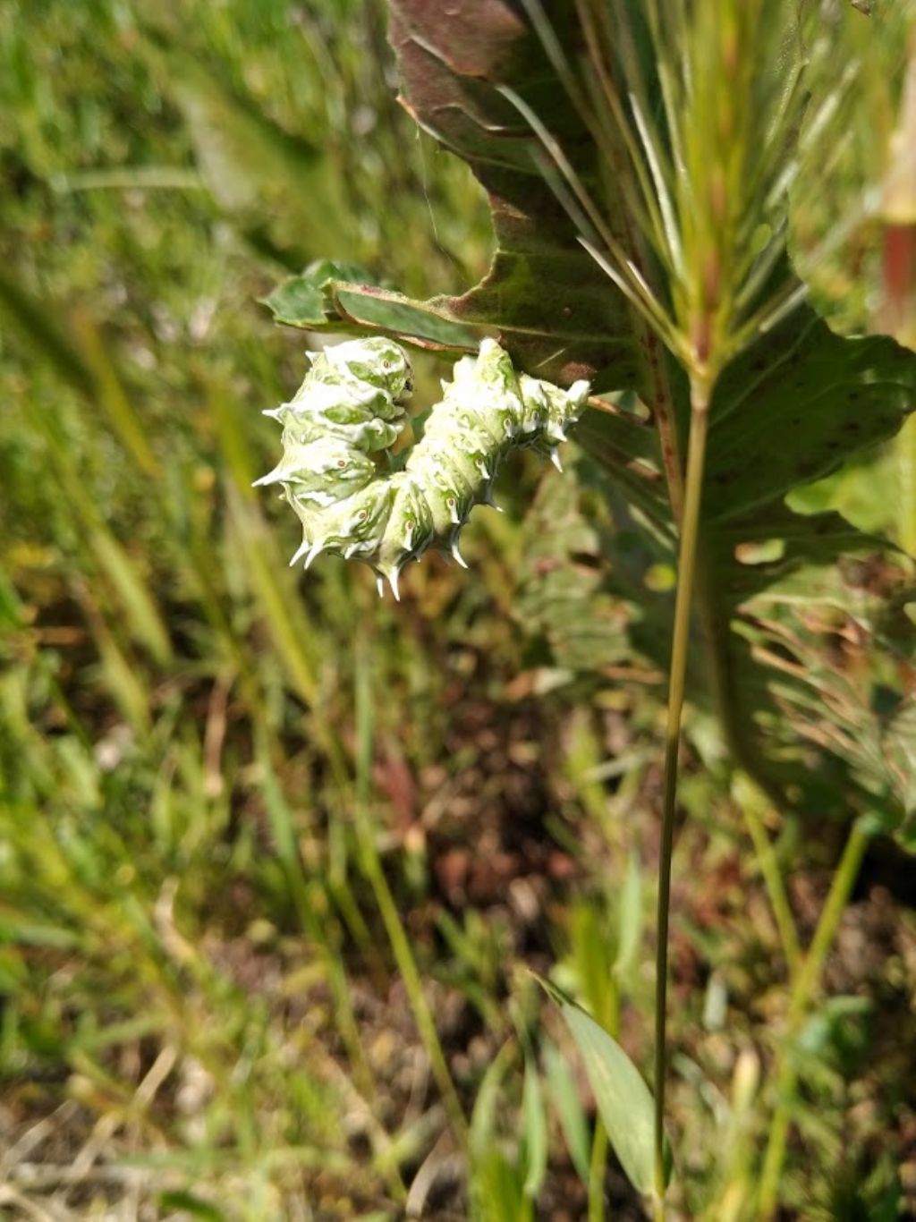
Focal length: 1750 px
**Question:** Find the depth of the thin grass stalk at x=673, y=760. In metres, please. Number only.
**Answer:** 0.207

